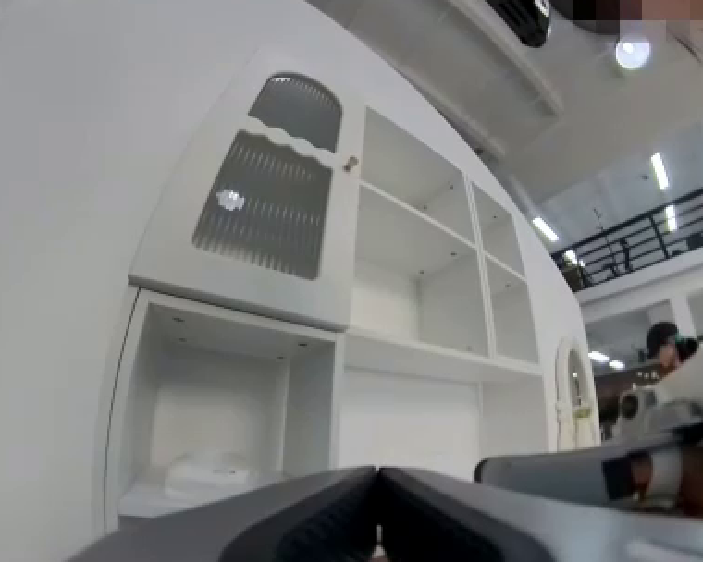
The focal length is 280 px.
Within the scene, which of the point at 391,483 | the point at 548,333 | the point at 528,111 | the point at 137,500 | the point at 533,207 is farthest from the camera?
the point at 533,207

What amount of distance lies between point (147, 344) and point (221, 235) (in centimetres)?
17.7

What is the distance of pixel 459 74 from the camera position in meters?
4.205

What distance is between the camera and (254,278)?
0.368 metres

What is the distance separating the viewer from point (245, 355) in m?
0.548

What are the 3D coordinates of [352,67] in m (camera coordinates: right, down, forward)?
(-0.008, -1.130, 1.325)

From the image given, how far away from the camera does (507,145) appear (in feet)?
16.763

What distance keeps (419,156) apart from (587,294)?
404.2 cm

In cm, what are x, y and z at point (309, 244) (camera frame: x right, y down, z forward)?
(-6.5, -5.7, 43.8)

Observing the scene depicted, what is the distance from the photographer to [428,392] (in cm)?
76.9

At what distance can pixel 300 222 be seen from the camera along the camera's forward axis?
1.464ft

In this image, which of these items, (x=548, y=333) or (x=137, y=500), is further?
(x=548, y=333)

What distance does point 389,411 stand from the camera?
67.9 centimetres

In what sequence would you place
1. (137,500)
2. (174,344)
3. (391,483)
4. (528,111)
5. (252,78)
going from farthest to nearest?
(528,111) > (252,78) > (174,344) > (137,500) > (391,483)

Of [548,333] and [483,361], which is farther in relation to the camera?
[548,333]

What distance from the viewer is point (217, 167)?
407mm

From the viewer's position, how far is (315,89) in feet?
2.033

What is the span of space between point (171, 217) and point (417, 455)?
781mm

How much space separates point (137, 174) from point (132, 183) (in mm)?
31

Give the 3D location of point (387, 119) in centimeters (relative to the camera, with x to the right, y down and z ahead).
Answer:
(9.7, -46.6, 75.7)

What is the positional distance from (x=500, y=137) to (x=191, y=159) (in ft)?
20.552

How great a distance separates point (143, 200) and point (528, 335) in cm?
111.7

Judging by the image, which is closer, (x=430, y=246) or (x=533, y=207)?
(x=430, y=246)
